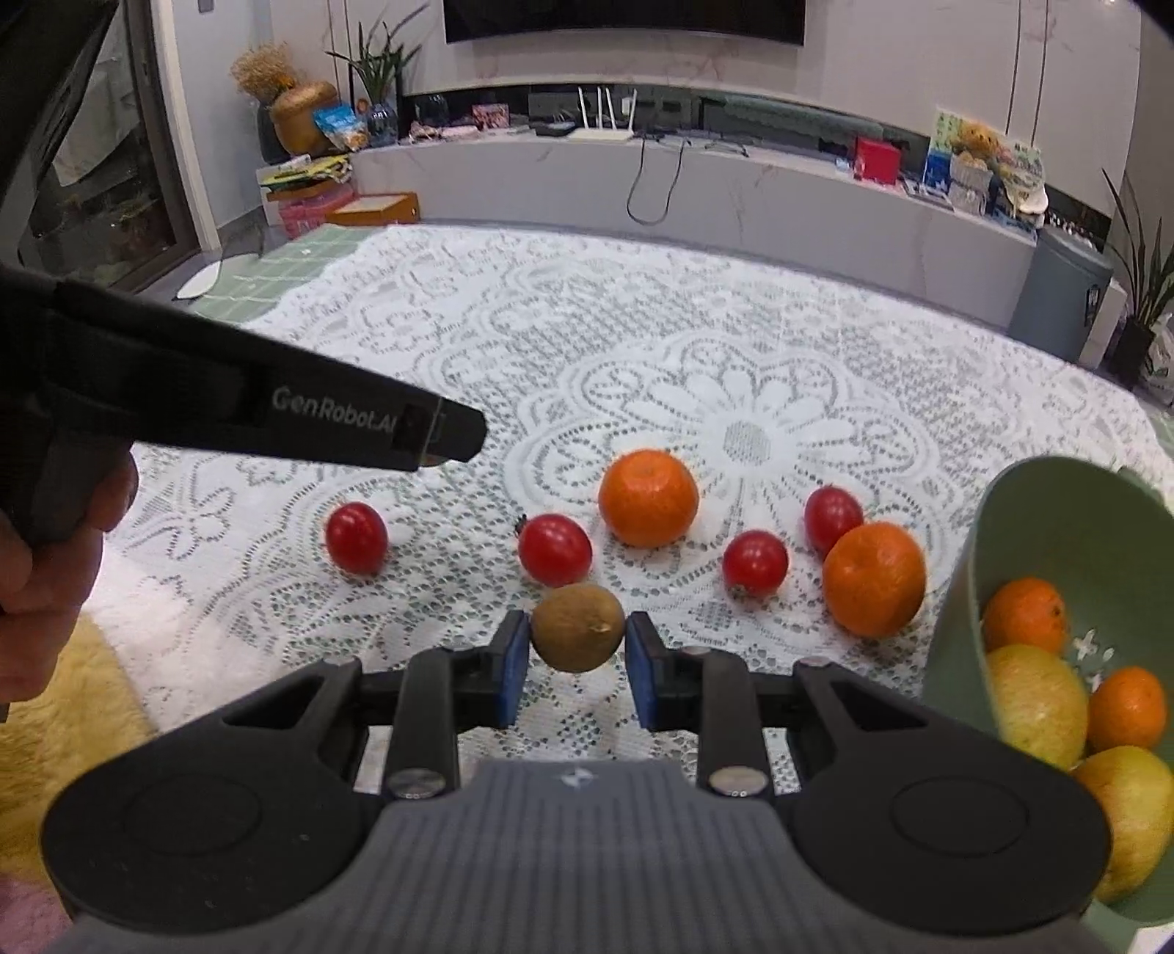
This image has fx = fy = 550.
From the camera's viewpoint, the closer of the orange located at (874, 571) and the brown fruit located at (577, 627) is the brown fruit.
